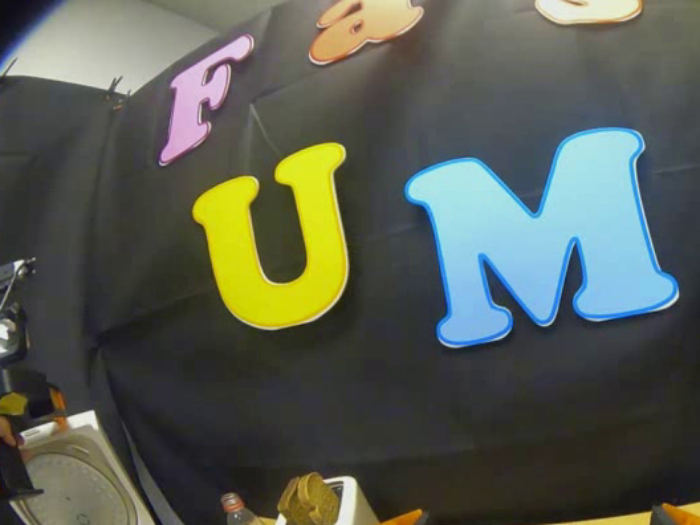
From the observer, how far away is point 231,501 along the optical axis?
1.657ft

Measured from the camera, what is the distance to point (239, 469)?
2.495ft

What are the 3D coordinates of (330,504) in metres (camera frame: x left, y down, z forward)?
(0.058, 0.358, 0.500)

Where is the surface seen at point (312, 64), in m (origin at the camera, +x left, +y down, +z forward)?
(0.119, -0.431, 0.753)

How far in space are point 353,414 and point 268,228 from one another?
1.234 ft

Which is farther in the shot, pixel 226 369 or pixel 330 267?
pixel 226 369

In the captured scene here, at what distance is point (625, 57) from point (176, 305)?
3.074ft

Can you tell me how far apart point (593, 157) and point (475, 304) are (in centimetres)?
29.3

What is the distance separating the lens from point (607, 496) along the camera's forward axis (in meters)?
0.454

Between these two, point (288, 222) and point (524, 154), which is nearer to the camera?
point (524, 154)

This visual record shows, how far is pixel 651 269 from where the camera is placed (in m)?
0.459

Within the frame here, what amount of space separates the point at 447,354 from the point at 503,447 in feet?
0.589

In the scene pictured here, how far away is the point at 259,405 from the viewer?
733mm

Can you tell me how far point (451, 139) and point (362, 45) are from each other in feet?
1.027

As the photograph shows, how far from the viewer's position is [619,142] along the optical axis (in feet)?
1.621

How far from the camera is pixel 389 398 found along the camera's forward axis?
2.036 feet

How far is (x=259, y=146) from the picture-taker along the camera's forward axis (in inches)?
30.38

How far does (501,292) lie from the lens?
0.554 metres

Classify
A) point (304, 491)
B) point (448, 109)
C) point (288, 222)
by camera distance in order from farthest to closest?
point (288, 222) → point (448, 109) → point (304, 491)

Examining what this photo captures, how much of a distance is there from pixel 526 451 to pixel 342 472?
0.325 metres

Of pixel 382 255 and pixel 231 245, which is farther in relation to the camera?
pixel 231 245

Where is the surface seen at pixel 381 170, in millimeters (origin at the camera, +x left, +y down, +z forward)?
(-39, -161, 653)

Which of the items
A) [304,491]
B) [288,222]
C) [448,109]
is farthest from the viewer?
[288,222]
